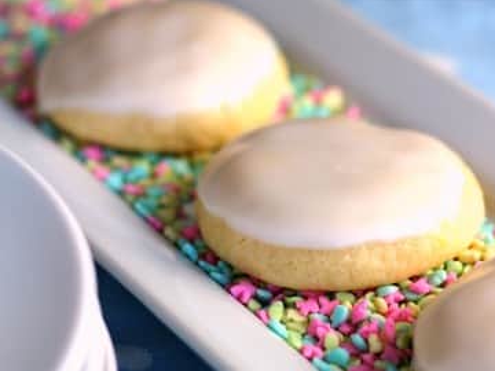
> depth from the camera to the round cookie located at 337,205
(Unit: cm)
48.2 centimetres
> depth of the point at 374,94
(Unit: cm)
57.0 centimetres
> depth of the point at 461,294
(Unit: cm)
45.7 centimetres
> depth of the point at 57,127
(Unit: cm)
56.0 centimetres
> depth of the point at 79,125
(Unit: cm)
54.7 centimetres
